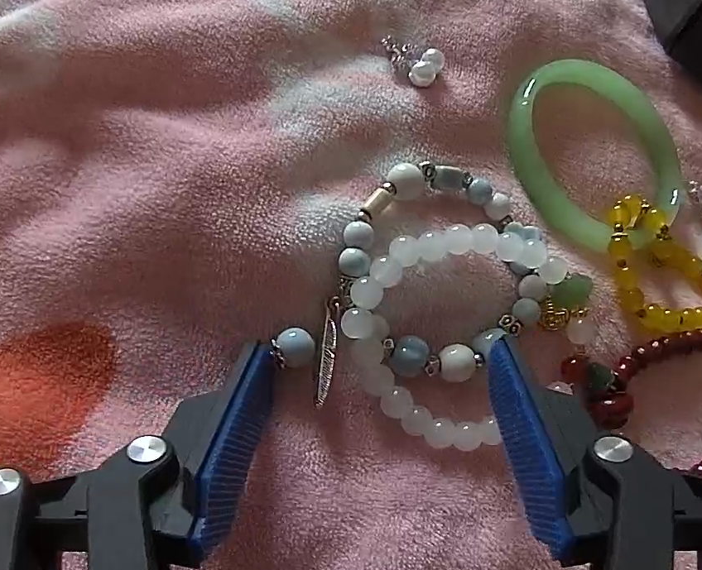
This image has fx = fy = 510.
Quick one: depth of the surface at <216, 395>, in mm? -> 99
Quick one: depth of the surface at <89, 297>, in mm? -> 115
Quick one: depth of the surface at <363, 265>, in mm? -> 128
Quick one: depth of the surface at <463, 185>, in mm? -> 141
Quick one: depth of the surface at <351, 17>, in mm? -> 153
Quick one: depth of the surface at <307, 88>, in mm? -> 143
